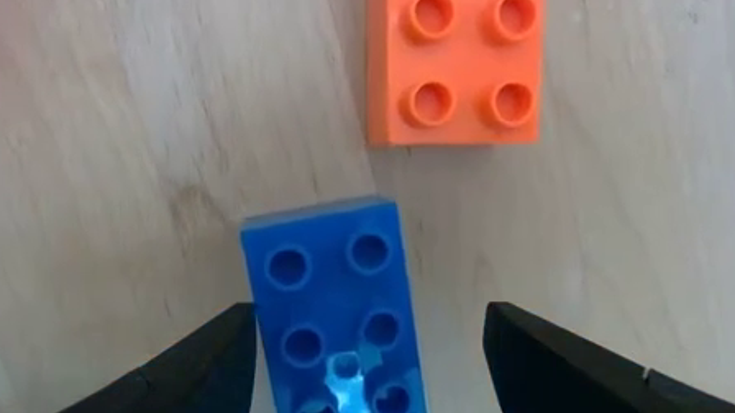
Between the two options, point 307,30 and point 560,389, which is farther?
point 307,30

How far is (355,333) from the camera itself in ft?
0.339

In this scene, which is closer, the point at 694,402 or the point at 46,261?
the point at 694,402

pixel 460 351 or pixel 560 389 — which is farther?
pixel 460 351

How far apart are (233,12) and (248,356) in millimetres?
69

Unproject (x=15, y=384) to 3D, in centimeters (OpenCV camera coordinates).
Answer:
(-7.6, 3.8, 10.6)

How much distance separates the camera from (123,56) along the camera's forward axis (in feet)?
0.345

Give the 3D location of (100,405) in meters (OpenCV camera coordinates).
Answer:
(-0.032, 0.024, 0.060)

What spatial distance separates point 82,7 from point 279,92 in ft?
0.139

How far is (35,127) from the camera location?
0.103 meters

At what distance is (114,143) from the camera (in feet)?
0.348

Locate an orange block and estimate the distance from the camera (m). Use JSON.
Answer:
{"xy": [451, 35], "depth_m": 0.100}

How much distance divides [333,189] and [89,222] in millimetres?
52

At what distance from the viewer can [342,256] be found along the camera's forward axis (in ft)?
0.331

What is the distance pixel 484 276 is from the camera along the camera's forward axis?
4.98 inches

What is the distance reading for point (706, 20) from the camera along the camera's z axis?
0.429ft

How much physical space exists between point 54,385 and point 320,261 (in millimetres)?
66

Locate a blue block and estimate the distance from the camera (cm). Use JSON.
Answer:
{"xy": [333, 351], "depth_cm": 10.3}

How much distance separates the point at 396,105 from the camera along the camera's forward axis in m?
0.100
